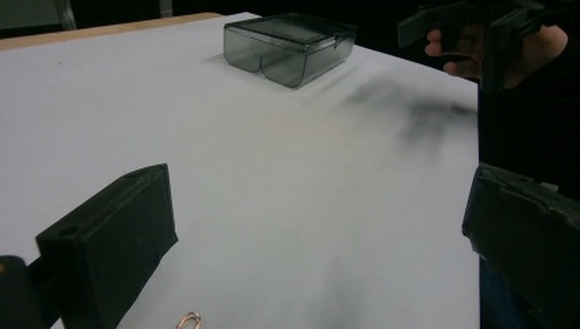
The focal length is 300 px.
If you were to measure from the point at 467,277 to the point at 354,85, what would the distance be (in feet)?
0.976

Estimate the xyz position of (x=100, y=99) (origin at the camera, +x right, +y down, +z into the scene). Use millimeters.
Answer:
(-181, -63, 282)

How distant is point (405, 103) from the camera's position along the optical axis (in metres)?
0.398

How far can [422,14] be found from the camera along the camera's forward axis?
1.047 feet

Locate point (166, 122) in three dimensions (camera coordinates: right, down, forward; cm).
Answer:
(-11.2, -3.8, 26.9)

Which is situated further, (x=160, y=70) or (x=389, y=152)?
(x=160, y=70)

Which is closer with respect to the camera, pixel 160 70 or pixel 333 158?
pixel 333 158

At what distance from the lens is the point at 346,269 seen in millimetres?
176

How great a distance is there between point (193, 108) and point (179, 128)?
0.038m

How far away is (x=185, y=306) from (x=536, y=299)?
0.138 m

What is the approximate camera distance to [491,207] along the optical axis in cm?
7.1

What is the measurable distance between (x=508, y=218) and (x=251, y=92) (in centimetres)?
31.1

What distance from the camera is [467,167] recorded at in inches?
11.53

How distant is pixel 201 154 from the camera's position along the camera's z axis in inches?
9.50

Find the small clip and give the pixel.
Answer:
(190, 320)

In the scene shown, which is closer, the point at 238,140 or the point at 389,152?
the point at 238,140

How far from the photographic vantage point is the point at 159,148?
0.238 metres

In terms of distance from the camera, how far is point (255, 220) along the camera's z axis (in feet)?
0.641
